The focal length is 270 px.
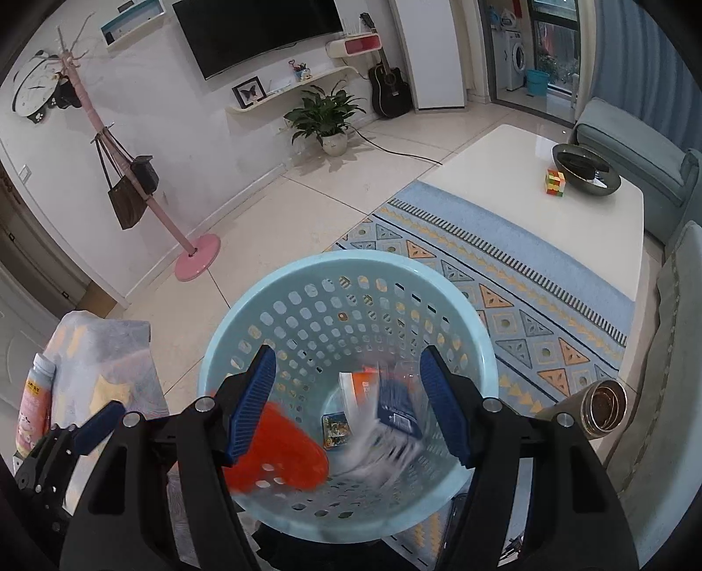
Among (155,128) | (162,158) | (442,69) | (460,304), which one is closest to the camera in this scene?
(460,304)

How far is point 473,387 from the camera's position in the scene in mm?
84

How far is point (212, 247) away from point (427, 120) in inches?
76.30

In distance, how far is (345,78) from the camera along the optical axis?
1.681 metres

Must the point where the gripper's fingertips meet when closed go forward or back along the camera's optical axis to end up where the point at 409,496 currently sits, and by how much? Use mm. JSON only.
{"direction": "forward", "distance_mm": 27}

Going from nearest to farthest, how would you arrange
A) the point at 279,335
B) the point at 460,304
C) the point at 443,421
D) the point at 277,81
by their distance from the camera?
the point at 443,421
the point at 460,304
the point at 279,335
the point at 277,81

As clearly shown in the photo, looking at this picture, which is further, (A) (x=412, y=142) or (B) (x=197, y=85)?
(A) (x=412, y=142)

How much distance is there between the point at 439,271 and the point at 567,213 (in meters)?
0.437

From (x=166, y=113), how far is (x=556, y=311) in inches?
76.86

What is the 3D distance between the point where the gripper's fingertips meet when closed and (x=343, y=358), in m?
0.294

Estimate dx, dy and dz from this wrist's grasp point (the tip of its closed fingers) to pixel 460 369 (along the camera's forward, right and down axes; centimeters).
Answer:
(9.3, 9.8, 3.9)

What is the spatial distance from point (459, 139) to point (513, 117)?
832 millimetres

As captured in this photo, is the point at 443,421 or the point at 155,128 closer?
the point at 443,421

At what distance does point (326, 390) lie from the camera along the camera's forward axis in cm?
40.5

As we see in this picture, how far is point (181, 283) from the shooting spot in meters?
1.428

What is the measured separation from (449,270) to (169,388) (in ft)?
4.250

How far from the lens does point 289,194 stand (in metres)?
1.638

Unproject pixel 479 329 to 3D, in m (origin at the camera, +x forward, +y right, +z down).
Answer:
(0.196, 0.103, 0.035)

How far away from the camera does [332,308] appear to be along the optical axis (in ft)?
1.097

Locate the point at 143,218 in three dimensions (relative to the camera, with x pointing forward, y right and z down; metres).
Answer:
(1.310, -1.319, -0.426)

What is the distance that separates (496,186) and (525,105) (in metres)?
2.407

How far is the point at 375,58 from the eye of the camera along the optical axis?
169.1 cm

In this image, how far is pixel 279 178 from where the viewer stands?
5.971 feet

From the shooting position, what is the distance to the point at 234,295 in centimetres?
124.1

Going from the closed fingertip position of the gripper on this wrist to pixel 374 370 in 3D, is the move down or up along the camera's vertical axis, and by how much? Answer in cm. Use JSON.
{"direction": "down", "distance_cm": 8.8}

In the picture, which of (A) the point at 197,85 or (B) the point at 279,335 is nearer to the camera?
(B) the point at 279,335

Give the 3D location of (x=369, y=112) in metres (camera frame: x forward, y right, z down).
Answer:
(2.004, 0.160, -1.505)
